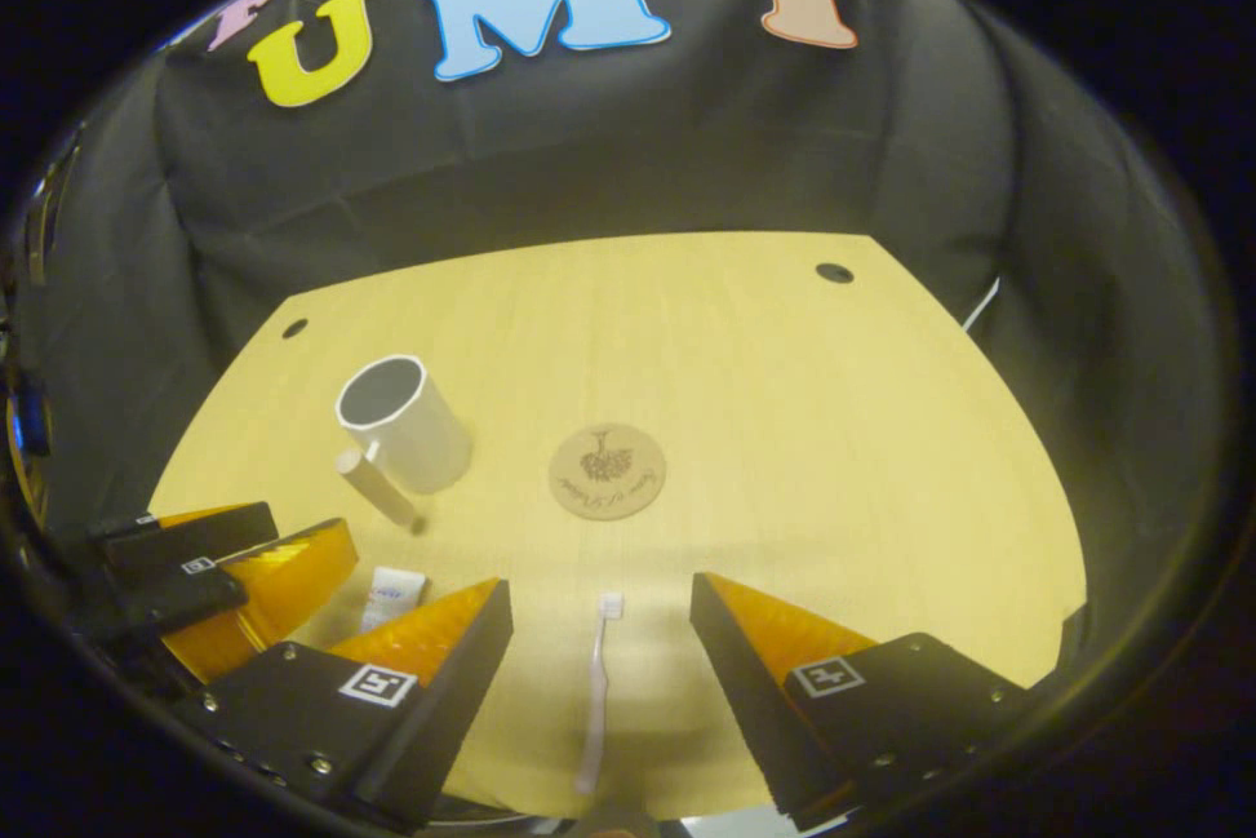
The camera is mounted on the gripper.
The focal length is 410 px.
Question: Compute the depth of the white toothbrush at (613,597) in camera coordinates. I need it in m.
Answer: 0.264 metres.

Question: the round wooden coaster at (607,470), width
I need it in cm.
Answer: 9.7 centimetres.

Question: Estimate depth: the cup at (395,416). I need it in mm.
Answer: 273 millimetres.

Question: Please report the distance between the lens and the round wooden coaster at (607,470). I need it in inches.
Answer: 13.4 inches.

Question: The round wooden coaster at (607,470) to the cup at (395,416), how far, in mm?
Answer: 176 millimetres.

